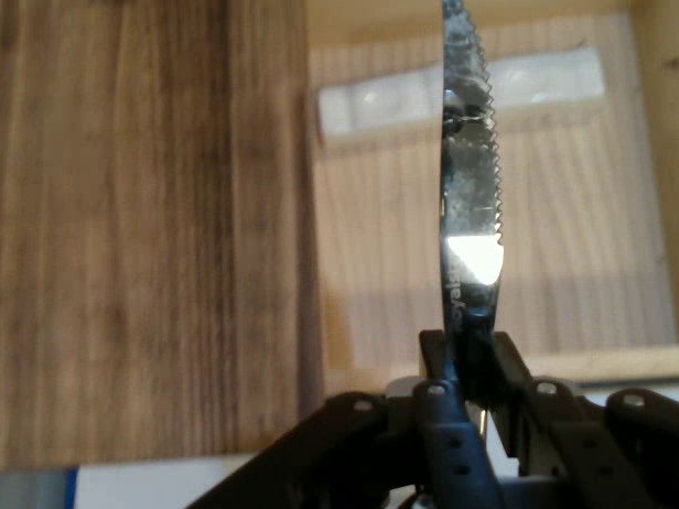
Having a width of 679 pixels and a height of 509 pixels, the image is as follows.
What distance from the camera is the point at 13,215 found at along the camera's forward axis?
0.43m

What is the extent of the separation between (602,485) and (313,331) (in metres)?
0.30

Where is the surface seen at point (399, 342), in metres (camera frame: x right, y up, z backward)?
(0.045, -0.066, -0.496)

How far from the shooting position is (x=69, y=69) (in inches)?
17.69

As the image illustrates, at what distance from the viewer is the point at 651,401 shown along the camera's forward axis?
135mm

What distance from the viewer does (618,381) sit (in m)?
0.42

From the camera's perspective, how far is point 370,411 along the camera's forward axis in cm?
13.2

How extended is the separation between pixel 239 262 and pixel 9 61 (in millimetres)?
218

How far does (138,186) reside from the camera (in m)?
0.42

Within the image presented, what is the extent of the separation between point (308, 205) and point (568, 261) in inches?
8.30

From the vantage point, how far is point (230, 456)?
0.39 meters

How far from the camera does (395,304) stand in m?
0.50

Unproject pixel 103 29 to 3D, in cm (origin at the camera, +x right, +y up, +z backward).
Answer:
(-15.8, 15.1, -45.2)

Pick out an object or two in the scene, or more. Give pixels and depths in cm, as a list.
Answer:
- knife [469,177]: 16.6 cm

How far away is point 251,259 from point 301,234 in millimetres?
34

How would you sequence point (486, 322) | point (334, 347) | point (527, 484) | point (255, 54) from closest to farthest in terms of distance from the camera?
point (527, 484), point (486, 322), point (255, 54), point (334, 347)

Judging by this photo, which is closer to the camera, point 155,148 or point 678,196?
point 155,148

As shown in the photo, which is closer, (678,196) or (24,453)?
(24,453)
